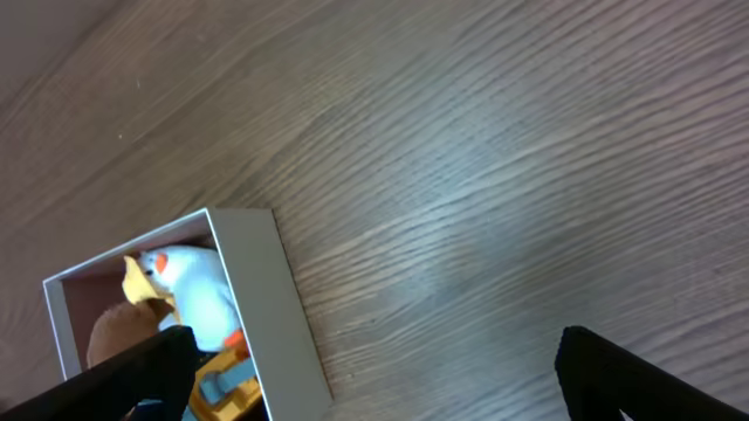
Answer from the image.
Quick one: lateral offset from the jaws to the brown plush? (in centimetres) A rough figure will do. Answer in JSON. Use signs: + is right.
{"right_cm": -22}
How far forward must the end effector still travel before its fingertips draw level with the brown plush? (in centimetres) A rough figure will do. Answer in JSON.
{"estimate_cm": 19}
